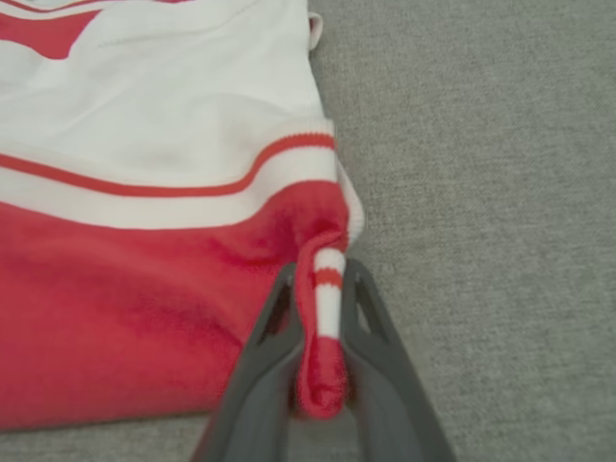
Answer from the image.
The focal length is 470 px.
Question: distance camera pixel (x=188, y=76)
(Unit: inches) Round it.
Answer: 6 in

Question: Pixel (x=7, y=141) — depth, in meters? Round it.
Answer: 0.15 m

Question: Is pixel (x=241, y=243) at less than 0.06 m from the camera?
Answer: no

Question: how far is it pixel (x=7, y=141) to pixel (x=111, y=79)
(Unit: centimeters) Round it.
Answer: 4 cm

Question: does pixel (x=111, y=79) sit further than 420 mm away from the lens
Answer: no

